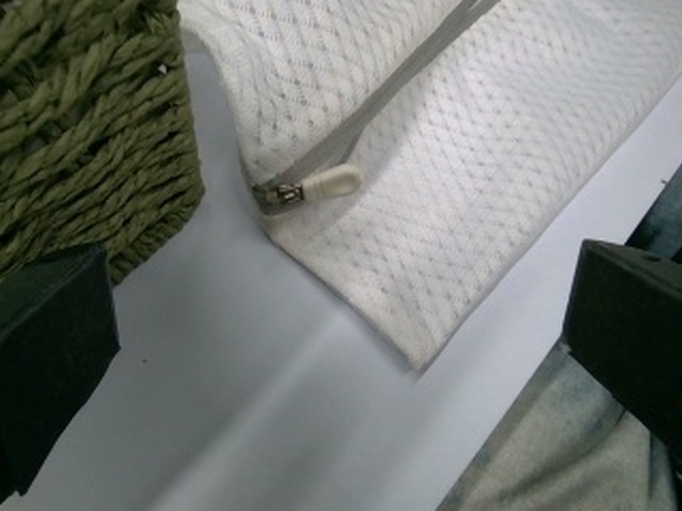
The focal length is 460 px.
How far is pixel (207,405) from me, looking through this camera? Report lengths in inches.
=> Maybe 5.6 in.
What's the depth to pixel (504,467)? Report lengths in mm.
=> Pixel (504,467) sits about 200 mm away.
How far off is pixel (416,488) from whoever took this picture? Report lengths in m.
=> 0.146 m from the camera.
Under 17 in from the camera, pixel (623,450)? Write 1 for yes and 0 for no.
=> 1
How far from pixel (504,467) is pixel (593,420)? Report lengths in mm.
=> approx 52 mm
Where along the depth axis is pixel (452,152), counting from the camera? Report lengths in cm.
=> I'd estimate 18.5 cm.
